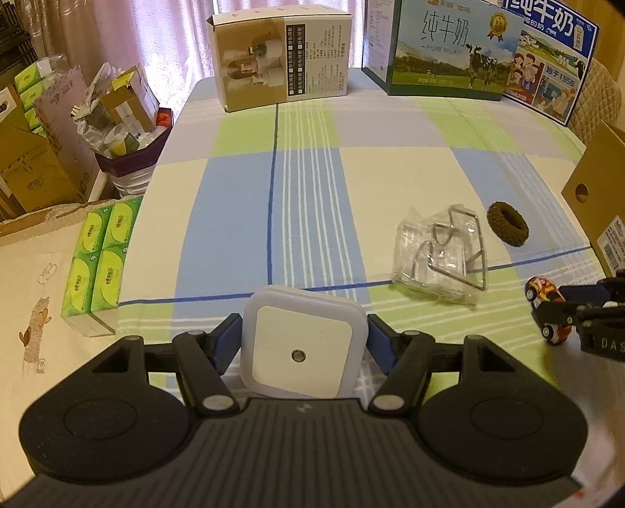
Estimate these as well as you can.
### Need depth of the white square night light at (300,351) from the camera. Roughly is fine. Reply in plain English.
In camera coordinates, the white square night light at (300,351) has a depth of 12 centimeters.

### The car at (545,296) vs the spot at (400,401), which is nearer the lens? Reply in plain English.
Checking the car at (545,296) against the spot at (400,401), the one with less depth is the spot at (400,401).

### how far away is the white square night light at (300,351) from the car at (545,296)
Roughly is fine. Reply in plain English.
distance from the car at (545,296) to the white square night light at (300,351) is roughly 20 centimeters

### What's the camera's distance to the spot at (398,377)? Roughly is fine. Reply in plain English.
In camera coordinates, the spot at (398,377) has a depth of 7 centimeters.

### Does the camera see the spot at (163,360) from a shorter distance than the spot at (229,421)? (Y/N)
N.

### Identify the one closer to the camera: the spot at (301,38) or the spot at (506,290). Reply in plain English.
Comparing the spot at (301,38) and the spot at (506,290), the smaller distance from the camera belongs to the spot at (506,290).

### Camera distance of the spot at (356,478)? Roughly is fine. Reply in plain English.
Looking through the camera, the spot at (356,478) is about 4 centimeters away.

